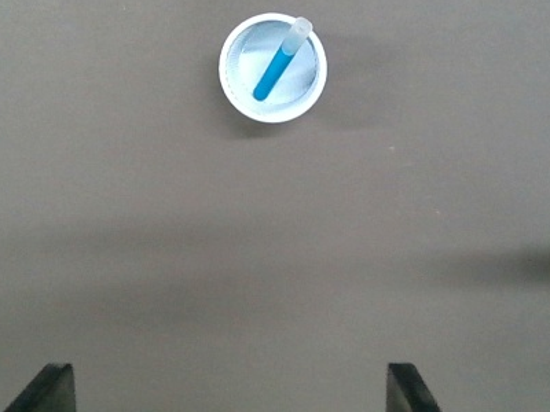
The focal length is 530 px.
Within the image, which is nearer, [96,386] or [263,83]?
[263,83]

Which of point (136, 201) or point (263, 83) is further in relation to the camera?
point (136, 201)

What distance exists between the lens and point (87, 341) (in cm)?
64.2

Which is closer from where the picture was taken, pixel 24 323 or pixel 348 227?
pixel 348 227

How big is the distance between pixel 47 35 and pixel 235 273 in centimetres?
32.7

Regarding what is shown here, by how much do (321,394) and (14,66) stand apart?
1.677 ft

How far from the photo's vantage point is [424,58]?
531 millimetres

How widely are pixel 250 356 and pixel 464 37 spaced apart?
42.1 cm

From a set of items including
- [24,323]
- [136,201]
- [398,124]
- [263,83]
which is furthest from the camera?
[24,323]

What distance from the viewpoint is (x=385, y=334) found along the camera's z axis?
24.42 inches

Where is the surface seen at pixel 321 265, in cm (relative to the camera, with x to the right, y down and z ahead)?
(5.1, 6.7, 59.9)

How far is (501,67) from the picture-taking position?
53.1 cm

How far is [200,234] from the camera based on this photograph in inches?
23.41

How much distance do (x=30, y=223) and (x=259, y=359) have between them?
31.0 cm

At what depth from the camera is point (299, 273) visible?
603 mm

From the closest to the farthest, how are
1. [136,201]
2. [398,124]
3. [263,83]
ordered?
[263,83]
[398,124]
[136,201]

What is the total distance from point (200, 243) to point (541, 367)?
1.366ft

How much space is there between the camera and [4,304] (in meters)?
0.633

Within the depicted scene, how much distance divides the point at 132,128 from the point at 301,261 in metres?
0.236

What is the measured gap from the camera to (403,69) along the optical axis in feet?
1.755

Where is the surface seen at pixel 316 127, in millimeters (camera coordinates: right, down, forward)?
(43, -82, 555)

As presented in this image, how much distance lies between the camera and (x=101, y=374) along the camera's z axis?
0.655 m

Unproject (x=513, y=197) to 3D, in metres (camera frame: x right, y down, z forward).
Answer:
(0.251, -0.010, 0.567)
